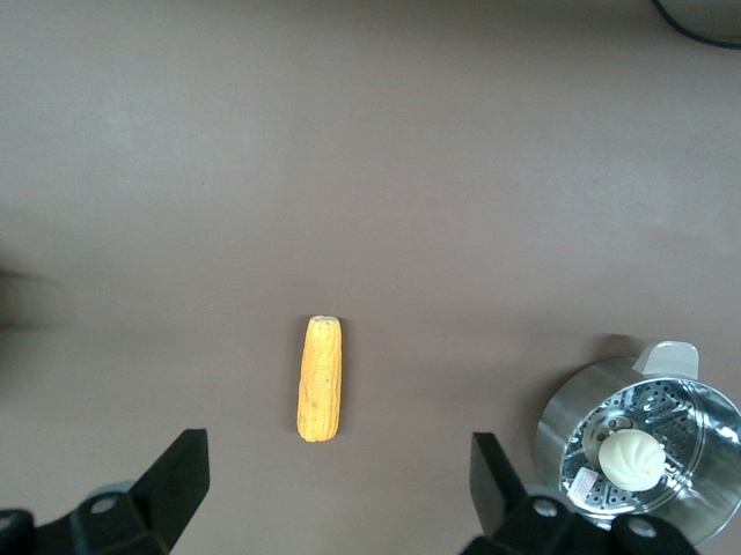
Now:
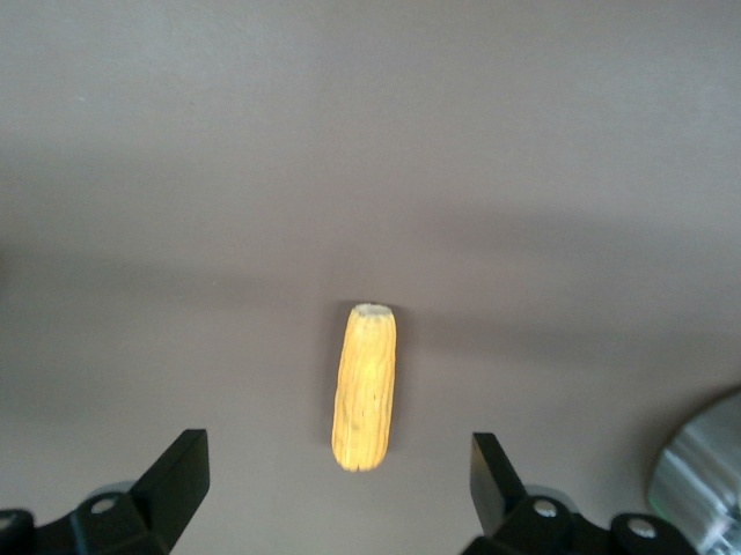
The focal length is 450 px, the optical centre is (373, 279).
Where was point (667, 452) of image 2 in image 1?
[539, 422]
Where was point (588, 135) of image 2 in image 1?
[457, 201]
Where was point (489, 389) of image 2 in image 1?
[410, 378]
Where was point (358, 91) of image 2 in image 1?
[311, 176]
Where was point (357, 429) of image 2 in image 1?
[315, 406]
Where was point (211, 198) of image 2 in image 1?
[212, 245]
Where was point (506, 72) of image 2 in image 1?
[403, 164]
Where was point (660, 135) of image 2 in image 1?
[501, 200]
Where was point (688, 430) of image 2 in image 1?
[550, 401]
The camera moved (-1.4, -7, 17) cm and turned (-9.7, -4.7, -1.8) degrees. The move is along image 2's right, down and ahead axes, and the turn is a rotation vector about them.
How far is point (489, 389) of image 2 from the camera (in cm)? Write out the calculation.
Same point in image 1: (410, 378)
Lens distortion: small
With the camera's turn undone = (410, 378) rotated by (9.7, 4.7, 1.8) degrees = (444, 302)
Parallax in y = 302 - 389 = -87 px
Pixels from centre = 302 - 279 = 23 px
Depth = (focal length × move down - pixels from centre × move ahead) / parallax = (450 × (-7) - 23 × 17) / (-87) = (-3150 - 391) / (-87) = -3541 / (-87) = 40.7 cm
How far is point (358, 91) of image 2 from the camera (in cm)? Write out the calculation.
Same point in image 1: (311, 176)
Lens distortion: small
With the camera's turn undone = (311, 176) rotated by (9.7, 4.7, 1.8) degrees = (351, 91)
Parallax in x = 351 - 358 = -7 px, too small to triangulate
Depth ≈ 33.0 cm
